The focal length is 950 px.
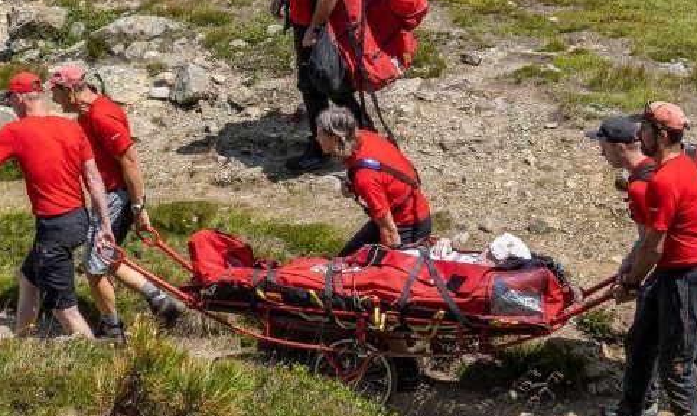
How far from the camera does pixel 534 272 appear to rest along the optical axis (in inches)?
352

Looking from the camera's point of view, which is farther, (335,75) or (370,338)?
(335,75)

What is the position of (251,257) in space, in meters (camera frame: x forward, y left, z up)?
(10.63, 1.09, -0.56)

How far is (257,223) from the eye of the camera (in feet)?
43.9

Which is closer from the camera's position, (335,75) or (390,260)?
(390,260)

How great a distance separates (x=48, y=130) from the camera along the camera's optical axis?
9.82 metres

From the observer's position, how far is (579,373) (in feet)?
34.7

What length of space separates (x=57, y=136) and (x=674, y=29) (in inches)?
519

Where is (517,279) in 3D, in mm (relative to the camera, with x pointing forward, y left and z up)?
(8883, -1551, -657)

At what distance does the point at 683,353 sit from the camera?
8.71 meters

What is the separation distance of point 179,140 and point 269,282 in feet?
23.2

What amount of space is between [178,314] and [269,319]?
2.08 meters

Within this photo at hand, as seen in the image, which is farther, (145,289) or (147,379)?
(145,289)

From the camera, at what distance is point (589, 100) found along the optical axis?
15457 millimetres

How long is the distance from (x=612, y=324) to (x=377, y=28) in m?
4.86

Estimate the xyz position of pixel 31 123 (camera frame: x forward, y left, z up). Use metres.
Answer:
(9.80, 3.33, 0.89)

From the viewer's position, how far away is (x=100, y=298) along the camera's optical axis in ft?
34.7

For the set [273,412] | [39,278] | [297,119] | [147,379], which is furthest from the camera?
[297,119]

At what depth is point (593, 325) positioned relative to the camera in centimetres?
1108

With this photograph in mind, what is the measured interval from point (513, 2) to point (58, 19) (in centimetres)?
985

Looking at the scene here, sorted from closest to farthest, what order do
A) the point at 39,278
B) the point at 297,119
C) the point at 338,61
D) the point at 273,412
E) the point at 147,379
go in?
the point at 147,379 → the point at 273,412 → the point at 39,278 → the point at 338,61 → the point at 297,119

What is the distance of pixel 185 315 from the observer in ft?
38.1

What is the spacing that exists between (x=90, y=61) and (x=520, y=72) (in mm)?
8496
